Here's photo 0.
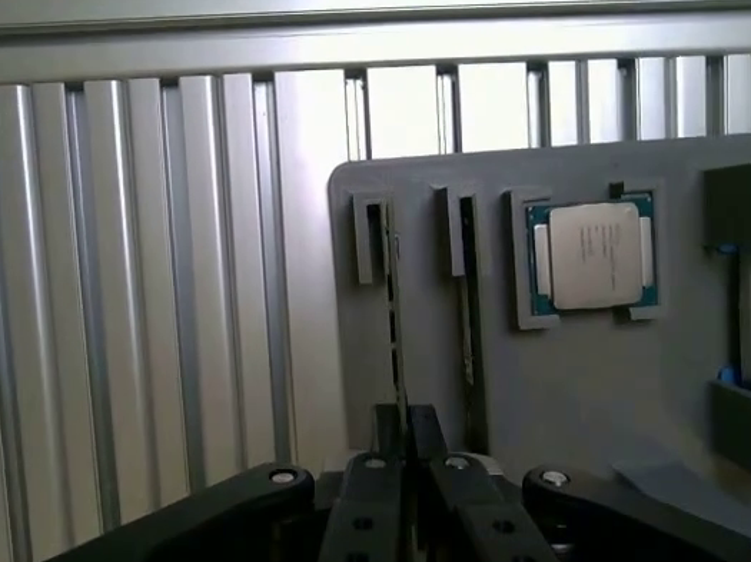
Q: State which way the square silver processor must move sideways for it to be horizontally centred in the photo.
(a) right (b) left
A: b
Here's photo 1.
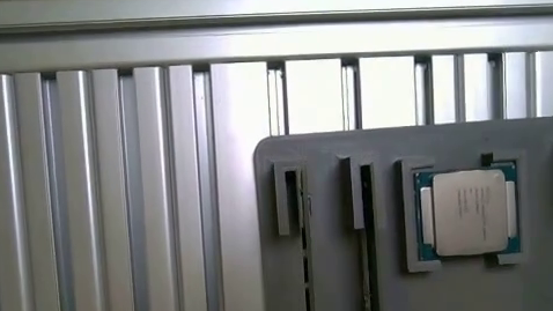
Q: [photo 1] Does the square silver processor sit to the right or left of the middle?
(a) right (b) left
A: a
